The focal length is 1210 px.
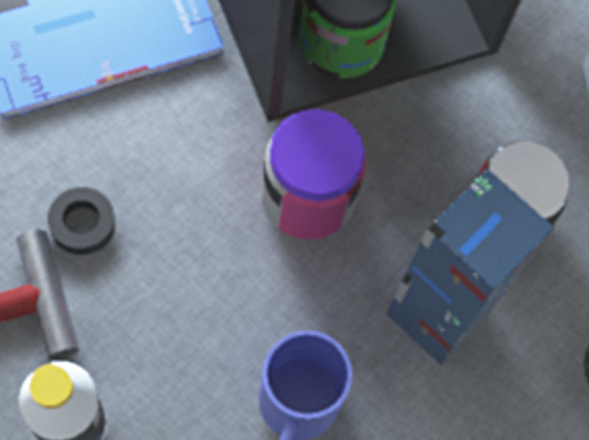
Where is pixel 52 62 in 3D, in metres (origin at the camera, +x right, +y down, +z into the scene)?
(-0.222, -0.145, 1.127)

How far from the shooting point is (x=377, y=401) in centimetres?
104.8

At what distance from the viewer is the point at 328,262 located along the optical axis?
42.95 inches

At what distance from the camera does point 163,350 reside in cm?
105.3

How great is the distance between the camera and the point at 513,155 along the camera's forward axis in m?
1.03

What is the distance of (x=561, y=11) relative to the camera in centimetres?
120.3

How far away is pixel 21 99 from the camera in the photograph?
111.2cm

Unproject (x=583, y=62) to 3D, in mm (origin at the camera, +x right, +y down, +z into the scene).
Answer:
(287, -156, 1179)

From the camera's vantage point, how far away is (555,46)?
118.8cm

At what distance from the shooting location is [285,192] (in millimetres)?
1018

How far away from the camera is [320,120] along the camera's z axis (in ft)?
3.36
